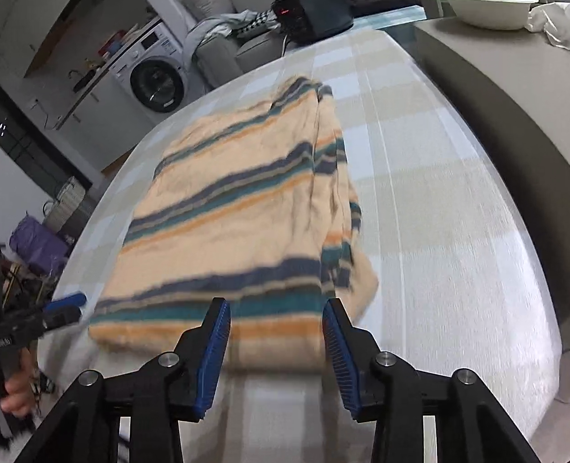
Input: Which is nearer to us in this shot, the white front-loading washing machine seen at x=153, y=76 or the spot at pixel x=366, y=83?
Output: The spot at pixel x=366, y=83, I think.
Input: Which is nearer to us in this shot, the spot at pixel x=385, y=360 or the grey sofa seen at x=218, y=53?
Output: The spot at pixel x=385, y=360, I think.
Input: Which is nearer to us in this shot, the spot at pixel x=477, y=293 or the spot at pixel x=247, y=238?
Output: The spot at pixel x=477, y=293, I think.
